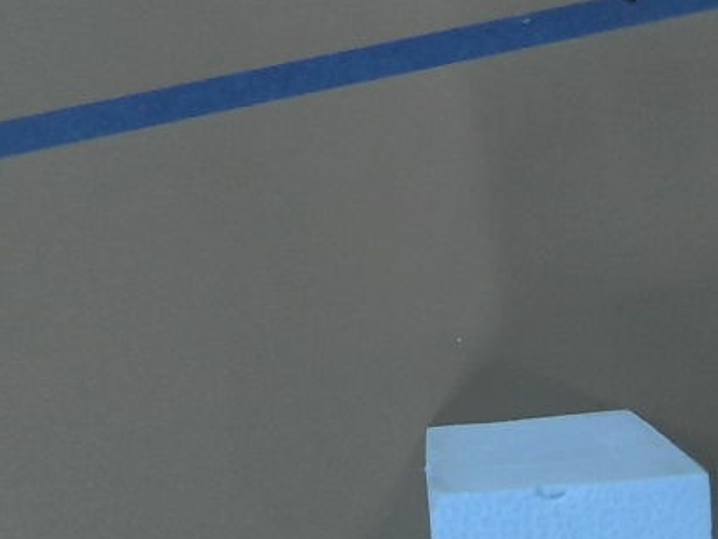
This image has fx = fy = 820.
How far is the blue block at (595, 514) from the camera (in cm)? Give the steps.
True size ≈ 5.5 cm
Edge pixels: (430, 514), (710, 514)
Size in pixels = 710 − 430 = 280 px
Distance from the camera = focal length × true size / size in pixels = 820 × 5.5 / 280 = 16.1 cm
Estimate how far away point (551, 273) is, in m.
0.237
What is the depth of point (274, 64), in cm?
23.7
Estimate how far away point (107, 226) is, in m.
0.233
